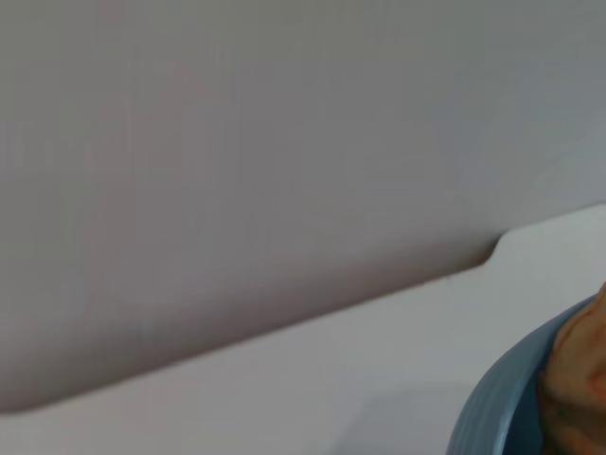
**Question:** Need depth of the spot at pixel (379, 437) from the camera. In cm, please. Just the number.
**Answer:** 30

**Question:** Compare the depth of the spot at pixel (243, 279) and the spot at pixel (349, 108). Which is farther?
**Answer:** spot at pixel (243, 279)

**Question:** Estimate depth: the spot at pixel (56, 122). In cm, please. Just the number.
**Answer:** 22

